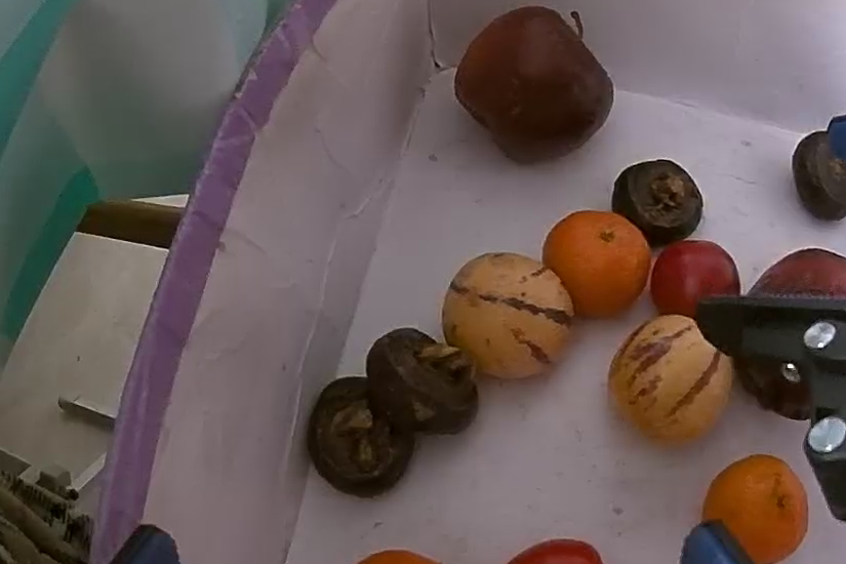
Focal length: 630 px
Which way must the purple-rimmed white cardboard box at (346, 189) move to reach the larger reddish-brown fruit at (528, 77), left or right?
right
Which way, left or right, should the dark round fruit at (420, 378) be dragged across the image to reach the small dark fruit at (653, 193)?
right
Which vertical direction in the frame gets the purple-rimmed white cardboard box at (346, 189) over to the dark round fruit at (420, 378)?
down
Is the dark round fruit at (420, 378) over 2.1 centimeters wide? (Y/N)
Y
